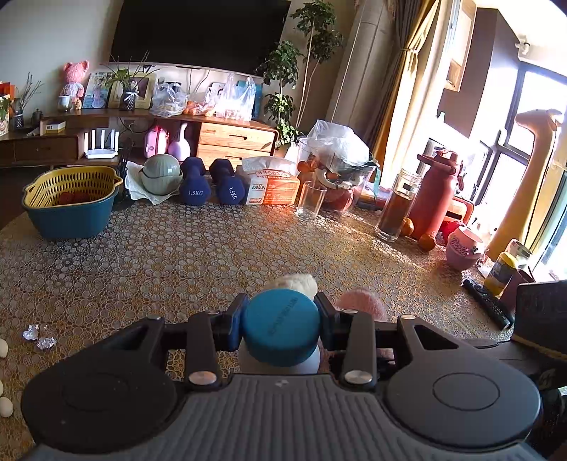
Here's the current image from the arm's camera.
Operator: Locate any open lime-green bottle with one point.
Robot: Not in the image.
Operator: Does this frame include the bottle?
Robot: Yes.
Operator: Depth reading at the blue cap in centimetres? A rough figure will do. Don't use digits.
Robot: Twelve centimetres.
